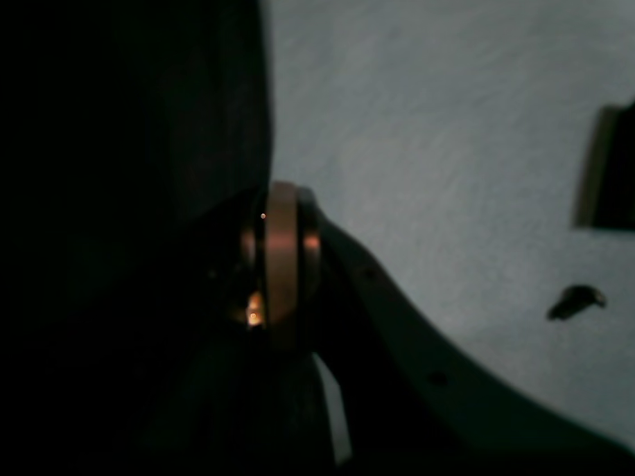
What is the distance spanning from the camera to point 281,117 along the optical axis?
0.351 ft

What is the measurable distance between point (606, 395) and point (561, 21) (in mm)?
139

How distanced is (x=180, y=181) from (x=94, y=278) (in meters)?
0.039

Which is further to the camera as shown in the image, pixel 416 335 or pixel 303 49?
pixel 303 49

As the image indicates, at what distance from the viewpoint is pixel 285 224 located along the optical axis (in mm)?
94

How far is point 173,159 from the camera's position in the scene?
0.345ft

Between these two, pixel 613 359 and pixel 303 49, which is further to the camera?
pixel 613 359

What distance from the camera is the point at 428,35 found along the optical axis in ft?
0.356

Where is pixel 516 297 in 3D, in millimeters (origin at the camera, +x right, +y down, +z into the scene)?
(69, 21, 137)

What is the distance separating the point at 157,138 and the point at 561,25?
0.399 feet

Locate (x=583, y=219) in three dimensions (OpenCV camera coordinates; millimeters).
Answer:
(89, -6, 134)

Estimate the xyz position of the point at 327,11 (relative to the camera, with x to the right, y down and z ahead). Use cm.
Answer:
(0.2, -6.1, 10.2)

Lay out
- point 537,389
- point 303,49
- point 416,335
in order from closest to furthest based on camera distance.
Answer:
point 416,335, point 303,49, point 537,389

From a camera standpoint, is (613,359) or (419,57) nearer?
(419,57)

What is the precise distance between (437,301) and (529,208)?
0.042m

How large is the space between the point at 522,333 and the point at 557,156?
0.062 metres

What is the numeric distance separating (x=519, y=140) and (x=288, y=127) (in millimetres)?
72

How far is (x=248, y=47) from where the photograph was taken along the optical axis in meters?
0.101

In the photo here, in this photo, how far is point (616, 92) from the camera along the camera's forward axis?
0.124 meters

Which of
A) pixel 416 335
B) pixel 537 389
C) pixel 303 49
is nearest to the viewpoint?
pixel 416 335

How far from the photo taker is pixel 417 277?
12.8 centimetres

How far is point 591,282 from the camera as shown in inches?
5.56

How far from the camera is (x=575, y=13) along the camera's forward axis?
115 millimetres
